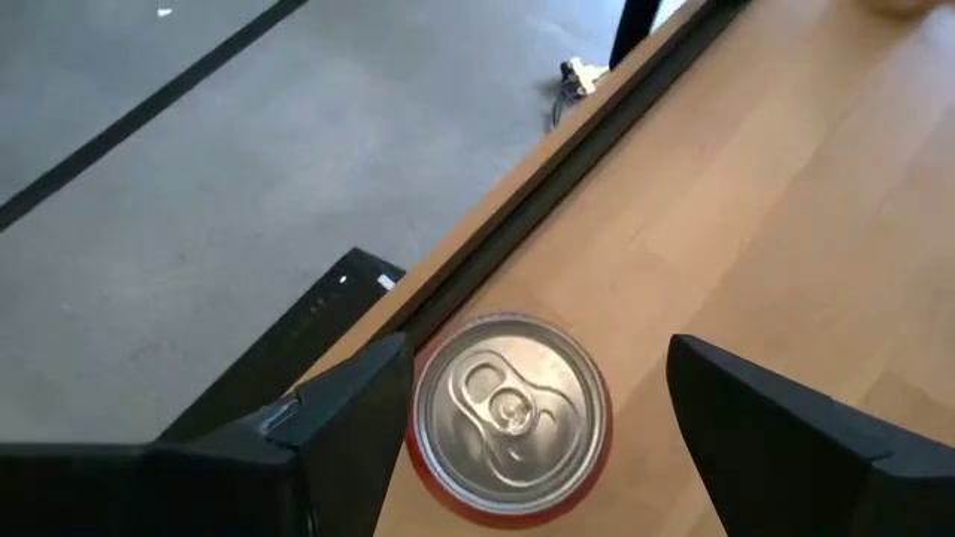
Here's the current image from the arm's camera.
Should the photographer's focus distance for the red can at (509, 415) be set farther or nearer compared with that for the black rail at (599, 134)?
Nearer.
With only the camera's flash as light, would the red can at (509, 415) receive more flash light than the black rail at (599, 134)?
Yes.
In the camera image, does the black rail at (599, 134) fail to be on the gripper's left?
Yes.
